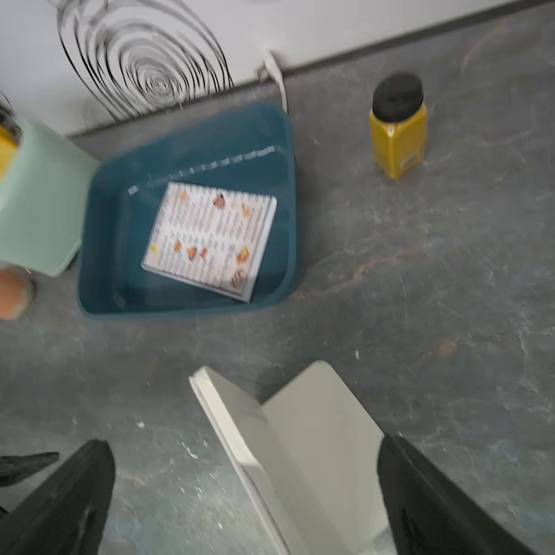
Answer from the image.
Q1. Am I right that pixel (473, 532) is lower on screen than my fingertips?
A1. yes

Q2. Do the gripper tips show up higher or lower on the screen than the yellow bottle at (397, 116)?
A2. lower

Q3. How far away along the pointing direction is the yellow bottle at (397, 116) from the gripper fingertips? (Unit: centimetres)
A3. 26.1

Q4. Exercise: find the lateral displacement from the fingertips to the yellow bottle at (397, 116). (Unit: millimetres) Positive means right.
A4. +141

